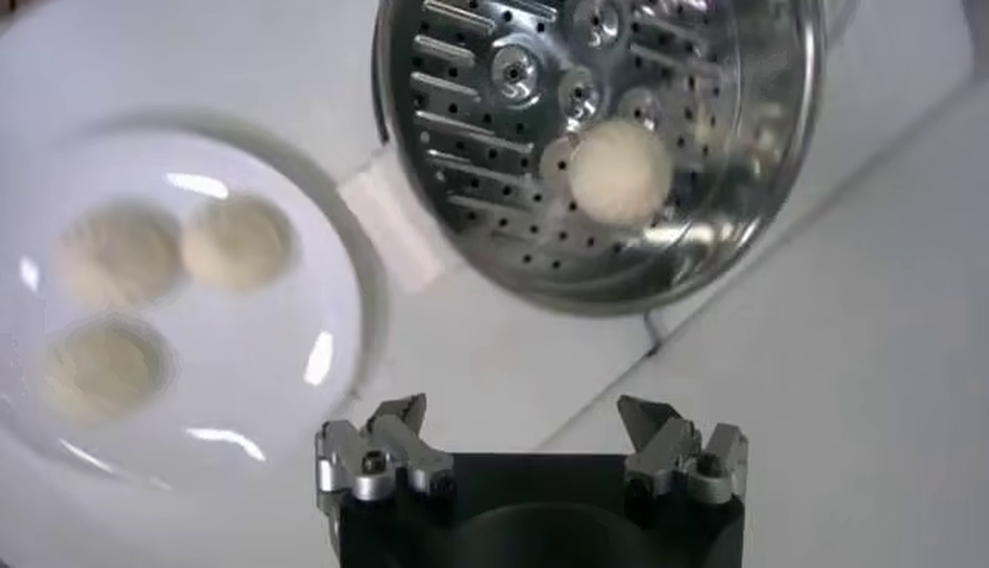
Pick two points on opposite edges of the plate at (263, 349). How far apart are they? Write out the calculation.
Real size ≈ 32.7 cm
Edge pixels: (180, 133), (180, 488)
Size in pixels = 488 − 133 = 355 px
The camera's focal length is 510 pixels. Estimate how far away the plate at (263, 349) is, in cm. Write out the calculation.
Distance = focal length × real size ÷ size in pixels = 510 × 32.7 ÷ 355 = 47.0 cm
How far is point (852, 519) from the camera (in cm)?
74.8
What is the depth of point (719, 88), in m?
0.395
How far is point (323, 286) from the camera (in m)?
0.478
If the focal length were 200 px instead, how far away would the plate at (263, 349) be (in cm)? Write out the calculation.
Distance = focal length × real size ÷ size in pixels = 200 × 32.7 ÷ 355 = 18.4 cm
